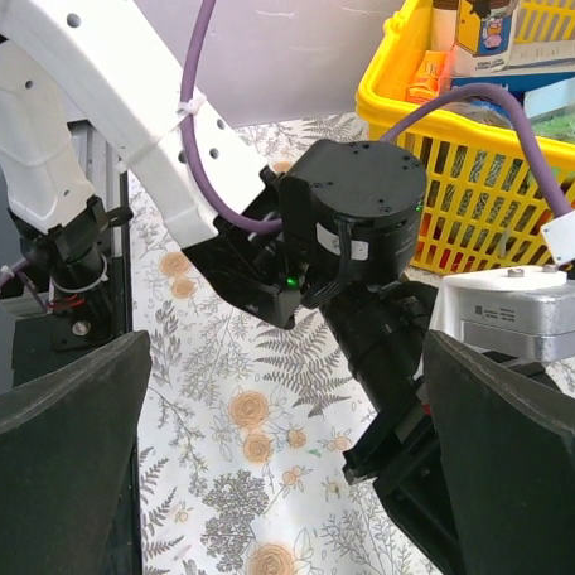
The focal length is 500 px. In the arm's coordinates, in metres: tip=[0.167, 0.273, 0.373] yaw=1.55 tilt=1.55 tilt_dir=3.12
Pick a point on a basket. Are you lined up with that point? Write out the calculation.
Basket: pixel (486, 214)
Going straight down, the gripper lands at: (286, 559)
Offset right in the image ≈ 0.196 m
Offset up in the image ≈ 0.281 m
Image right, in the arm's axes = (cos(yaw), sin(yaw)) = (cos(1.55), sin(1.55)) = (0.021, 1.000)
Image up, in the arm's axes = (-sin(yaw), cos(yaw)) = (-1.000, 0.021)
Move = offset right * image right + offset up * image up = 0.196 * (0.021, 1.000) + 0.281 * (-1.000, 0.021) = (-0.277, 0.202) m
Goal = tip + move = (0.167, 0.273) + (-0.277, 0.202) = (-0.110, 0.475) m
Length of the move = sqrt((-0.277)^2 + 0.202^2) = 0.343 m
Lined up (within 0.02 m)? 0.343 >= 0.02, so no
